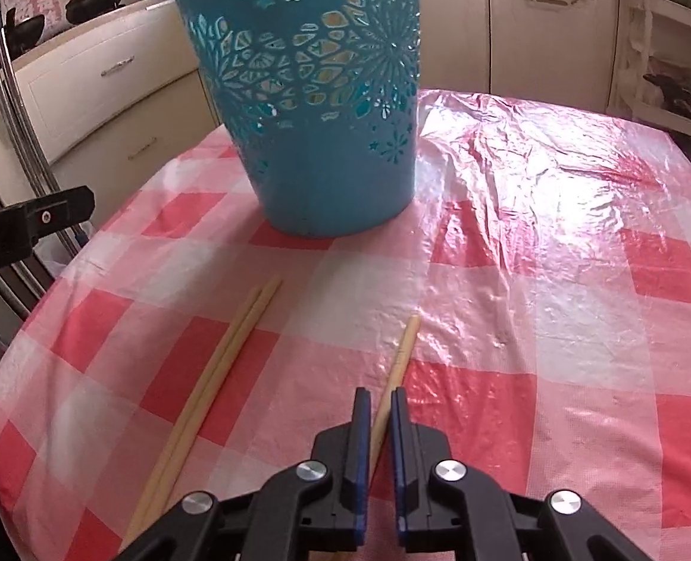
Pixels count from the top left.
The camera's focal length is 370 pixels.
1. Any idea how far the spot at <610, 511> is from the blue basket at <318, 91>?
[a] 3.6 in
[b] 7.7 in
b
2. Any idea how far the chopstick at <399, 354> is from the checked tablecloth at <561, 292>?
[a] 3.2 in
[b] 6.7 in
a
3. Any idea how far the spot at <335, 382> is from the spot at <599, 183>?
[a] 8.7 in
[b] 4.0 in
a
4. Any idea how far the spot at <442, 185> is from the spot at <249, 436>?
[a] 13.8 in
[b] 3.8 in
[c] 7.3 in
c
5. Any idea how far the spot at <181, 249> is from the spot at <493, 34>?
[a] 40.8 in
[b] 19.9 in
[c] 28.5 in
a
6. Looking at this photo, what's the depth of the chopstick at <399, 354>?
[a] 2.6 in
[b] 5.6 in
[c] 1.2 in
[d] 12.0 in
b
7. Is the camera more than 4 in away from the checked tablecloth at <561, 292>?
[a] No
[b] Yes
b
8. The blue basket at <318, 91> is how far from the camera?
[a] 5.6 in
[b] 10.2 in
a
